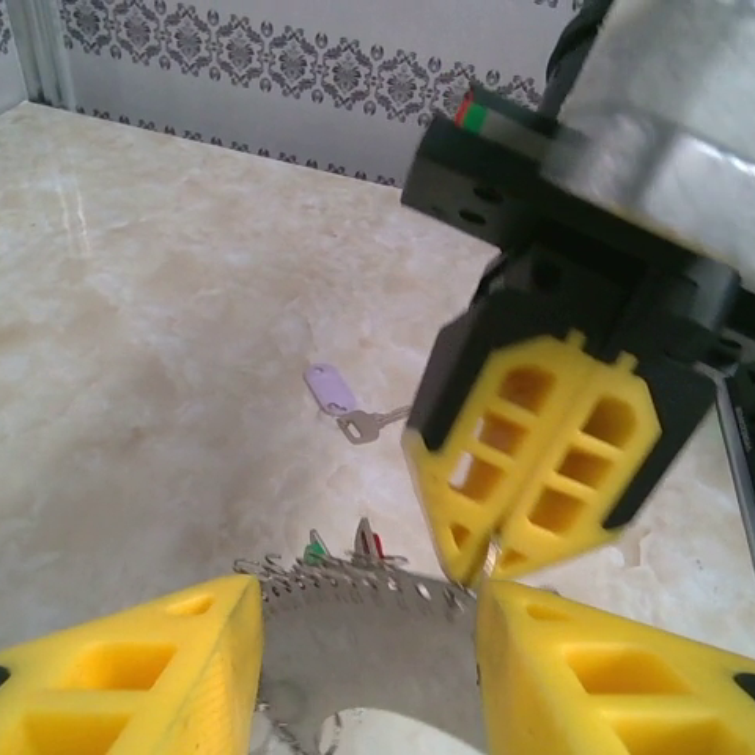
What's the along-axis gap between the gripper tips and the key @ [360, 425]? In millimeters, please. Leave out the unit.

268

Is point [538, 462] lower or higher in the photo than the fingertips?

higher

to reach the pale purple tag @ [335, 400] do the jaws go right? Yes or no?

no

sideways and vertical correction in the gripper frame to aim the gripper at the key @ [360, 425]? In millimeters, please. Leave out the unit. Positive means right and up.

(-6, -123)

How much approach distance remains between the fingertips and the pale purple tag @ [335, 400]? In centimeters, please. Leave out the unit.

28.6

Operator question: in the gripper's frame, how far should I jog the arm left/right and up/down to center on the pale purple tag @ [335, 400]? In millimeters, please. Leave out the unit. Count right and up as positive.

(-22, -114)

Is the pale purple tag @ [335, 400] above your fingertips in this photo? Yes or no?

yes

